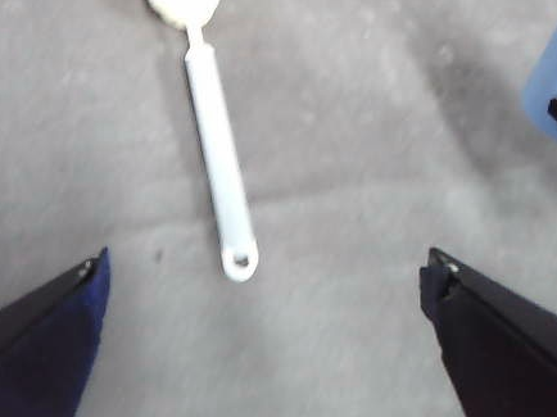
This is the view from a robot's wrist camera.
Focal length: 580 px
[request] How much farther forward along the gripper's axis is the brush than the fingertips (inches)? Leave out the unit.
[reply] 9.2
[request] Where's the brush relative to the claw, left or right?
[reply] left
